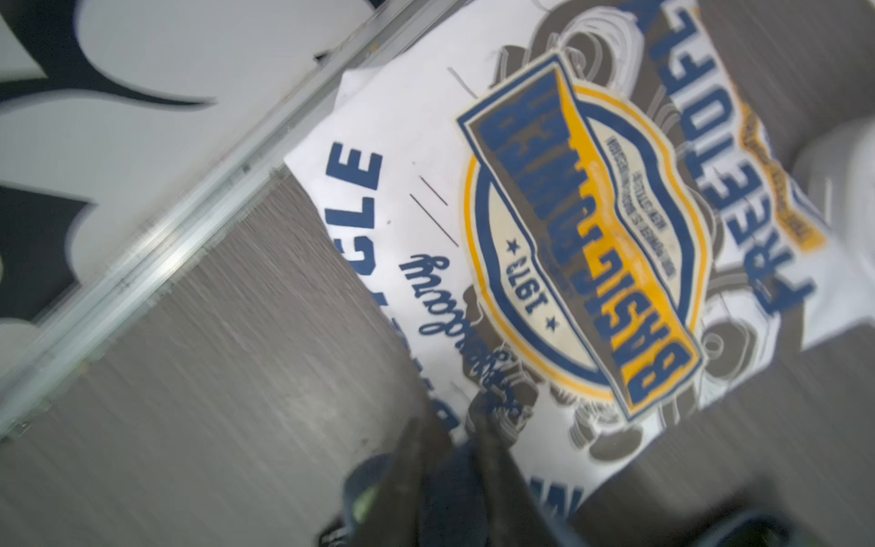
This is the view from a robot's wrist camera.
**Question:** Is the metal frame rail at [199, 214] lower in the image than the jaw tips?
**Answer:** no

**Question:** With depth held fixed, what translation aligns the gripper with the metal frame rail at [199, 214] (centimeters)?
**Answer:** left by 14.8 centimetres, up by 3.0 centimetres

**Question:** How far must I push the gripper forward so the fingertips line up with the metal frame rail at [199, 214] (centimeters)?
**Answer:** 12.2 centimetres

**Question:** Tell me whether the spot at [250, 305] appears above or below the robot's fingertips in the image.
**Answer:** above

